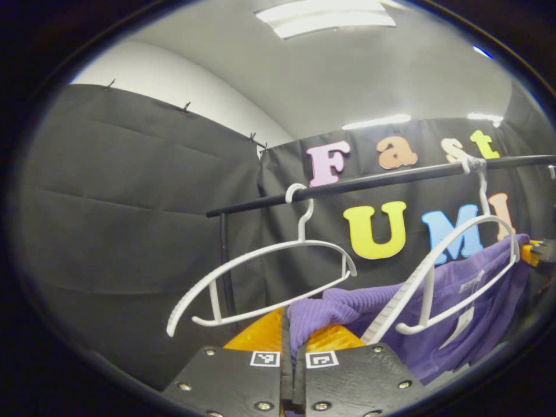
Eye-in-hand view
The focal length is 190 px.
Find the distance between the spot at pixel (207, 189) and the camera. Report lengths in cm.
96.3

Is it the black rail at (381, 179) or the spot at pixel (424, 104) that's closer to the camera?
black rail at (381, 179)

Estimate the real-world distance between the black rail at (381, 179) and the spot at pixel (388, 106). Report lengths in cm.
244.4

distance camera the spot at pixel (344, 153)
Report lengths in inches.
41.0

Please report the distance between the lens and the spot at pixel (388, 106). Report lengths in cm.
172.3

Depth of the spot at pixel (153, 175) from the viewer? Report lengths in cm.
72.5

